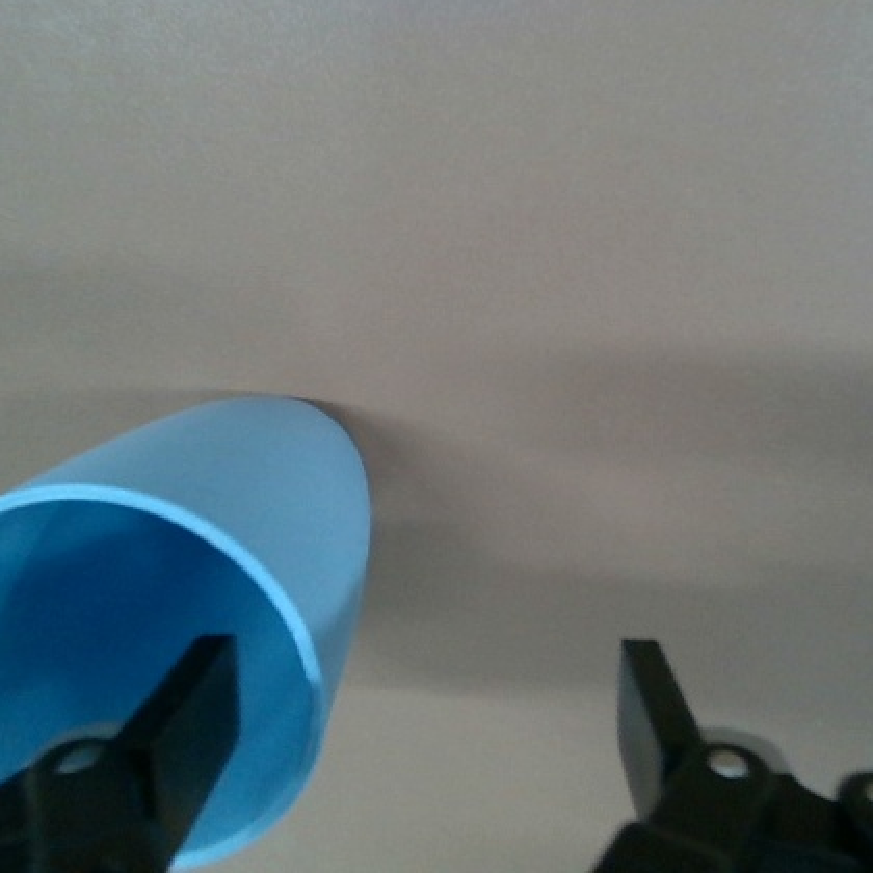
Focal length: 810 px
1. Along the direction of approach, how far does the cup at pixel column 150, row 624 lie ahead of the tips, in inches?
About 1.5 inches
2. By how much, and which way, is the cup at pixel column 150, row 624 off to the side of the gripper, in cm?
Left: 7.4 centimetres
